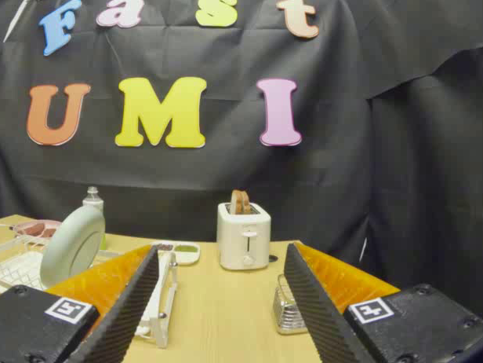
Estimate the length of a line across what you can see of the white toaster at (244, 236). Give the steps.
Real size ≈ 13.0 cm
Edge pixels: (216, 236), (270, 236)
Apparent size = 270 - 216 = 54 px
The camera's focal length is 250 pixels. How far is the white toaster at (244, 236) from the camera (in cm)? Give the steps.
Depth = focal length * real size / apparent size = 250 * 13.0 / 54 = 60.2 cm
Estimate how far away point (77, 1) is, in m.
0.932
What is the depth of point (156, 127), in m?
0.927
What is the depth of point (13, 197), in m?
0.788
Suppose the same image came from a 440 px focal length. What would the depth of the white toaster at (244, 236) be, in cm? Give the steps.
Depth = focal length * real size / apparent size = 440 * 13.0 / 54 = 105.9 cm
